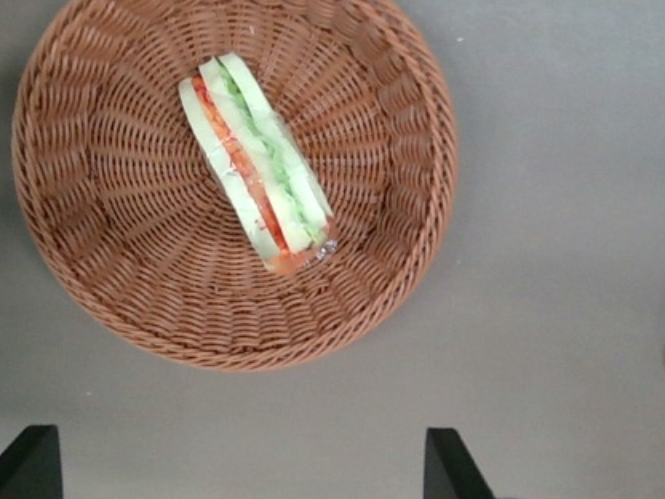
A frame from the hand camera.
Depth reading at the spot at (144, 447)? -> 54.3 cm
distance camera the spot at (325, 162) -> 44.1 cm
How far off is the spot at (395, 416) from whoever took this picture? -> 54.5 cm
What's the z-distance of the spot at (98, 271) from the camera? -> 44.3 cm
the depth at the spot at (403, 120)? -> 42.5 cm
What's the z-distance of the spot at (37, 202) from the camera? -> 40.6 cm
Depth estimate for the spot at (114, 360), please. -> 51.1 cm
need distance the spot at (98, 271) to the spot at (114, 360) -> 10.4 cm
